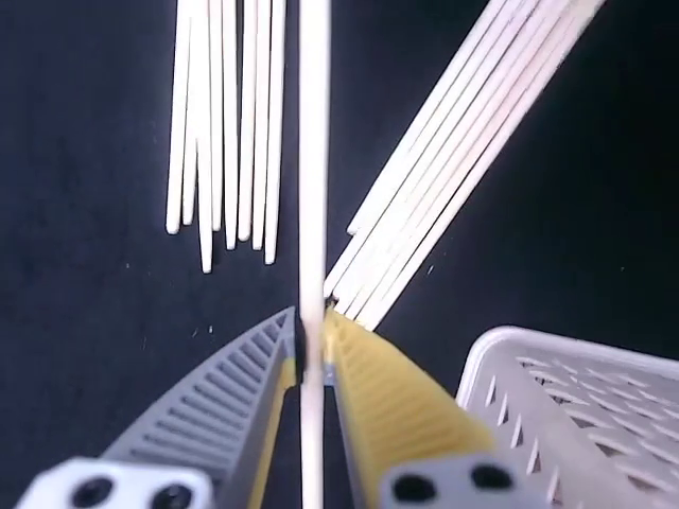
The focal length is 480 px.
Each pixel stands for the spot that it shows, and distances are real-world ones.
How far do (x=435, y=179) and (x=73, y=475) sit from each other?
0.185 meters

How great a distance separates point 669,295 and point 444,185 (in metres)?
0.126

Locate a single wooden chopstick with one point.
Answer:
(314, 160)

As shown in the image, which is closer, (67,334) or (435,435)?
(435,435)

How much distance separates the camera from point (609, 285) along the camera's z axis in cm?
23.5

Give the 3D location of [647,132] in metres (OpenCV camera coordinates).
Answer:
(0.145, -0.053, 0.220)

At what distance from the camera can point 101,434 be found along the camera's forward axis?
0.820ft

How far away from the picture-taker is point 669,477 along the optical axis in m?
0.138

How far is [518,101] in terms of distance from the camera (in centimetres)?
21.6

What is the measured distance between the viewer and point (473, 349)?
0.788 feet

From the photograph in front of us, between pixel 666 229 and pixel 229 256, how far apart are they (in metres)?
0.208

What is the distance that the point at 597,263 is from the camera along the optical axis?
0.233 metres

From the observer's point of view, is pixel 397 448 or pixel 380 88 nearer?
pixel 397 448

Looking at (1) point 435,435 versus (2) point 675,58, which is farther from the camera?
(2) point 675,58

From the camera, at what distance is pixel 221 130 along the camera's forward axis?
0.217 meters

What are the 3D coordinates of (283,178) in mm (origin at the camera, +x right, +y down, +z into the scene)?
(-20, -32, 223)

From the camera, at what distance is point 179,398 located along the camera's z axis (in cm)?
9.7

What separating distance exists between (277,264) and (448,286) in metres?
0.084
